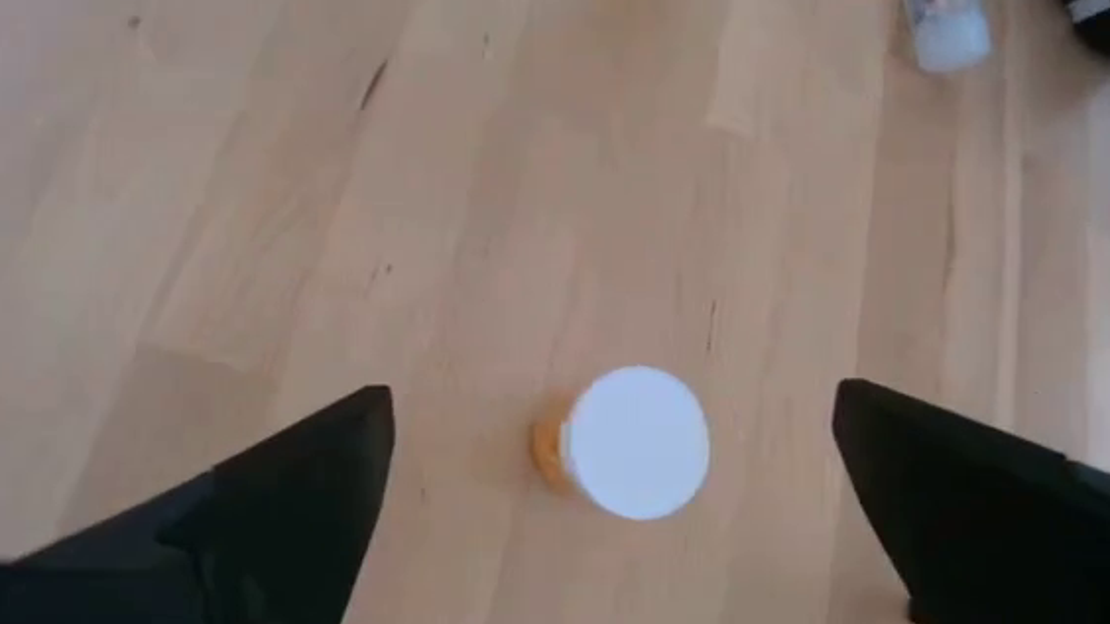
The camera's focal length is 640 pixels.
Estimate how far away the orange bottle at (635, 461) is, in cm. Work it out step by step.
Real size ≈ 4.5 cm
Opposite edges: (588, 387), (669, 515)
Size in the image = √((669 - 588)² + (515 - 387)²) = 151 px
Distance from the camera = focal length × real size / size in the image = 640 × 4.5 / 151 = 19.1 cm
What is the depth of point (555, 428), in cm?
22.3
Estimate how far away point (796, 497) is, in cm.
27.3
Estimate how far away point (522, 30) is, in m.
0.285
